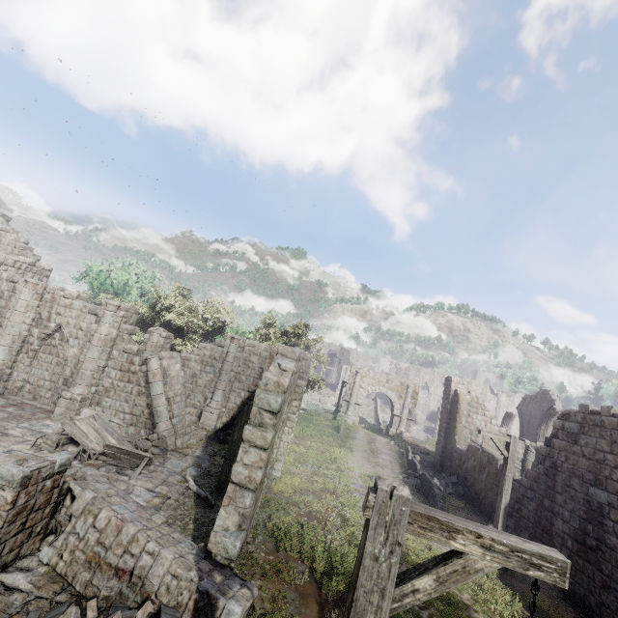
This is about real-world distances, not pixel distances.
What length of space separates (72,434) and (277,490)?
27.3 ft

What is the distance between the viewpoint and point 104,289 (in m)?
30.5

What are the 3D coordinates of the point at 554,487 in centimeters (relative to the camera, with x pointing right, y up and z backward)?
(1007, -730, -1266)

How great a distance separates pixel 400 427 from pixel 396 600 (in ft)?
108

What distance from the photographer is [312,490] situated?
14.1 meters

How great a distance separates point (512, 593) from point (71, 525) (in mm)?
13098

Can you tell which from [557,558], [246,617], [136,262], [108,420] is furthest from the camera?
[136,262]

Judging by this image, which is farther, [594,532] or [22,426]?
[22,426]

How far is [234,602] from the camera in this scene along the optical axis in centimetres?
588

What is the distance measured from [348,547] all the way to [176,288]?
77.6 ft

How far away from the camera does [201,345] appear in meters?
21.0

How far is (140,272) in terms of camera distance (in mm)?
32906

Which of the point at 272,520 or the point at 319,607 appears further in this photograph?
the point at 272,520

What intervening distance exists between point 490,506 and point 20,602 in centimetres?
1911

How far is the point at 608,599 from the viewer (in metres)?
9.66

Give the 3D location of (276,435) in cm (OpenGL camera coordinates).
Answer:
(-109, -423, -1038)

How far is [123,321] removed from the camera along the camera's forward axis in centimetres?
1630

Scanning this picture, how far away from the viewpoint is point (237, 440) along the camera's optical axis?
11898 millimetres

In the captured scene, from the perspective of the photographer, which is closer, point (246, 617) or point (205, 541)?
point (246, 617)

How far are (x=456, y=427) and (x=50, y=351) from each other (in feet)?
86.0

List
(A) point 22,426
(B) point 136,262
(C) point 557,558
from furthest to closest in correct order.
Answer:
(B) point 136,262 → (A) point 22,426 → (C) point 557,558

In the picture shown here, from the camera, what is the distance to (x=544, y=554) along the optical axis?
7.87 feet

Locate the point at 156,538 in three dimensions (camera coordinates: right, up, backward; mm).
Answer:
(-3290, -4960, -6684)
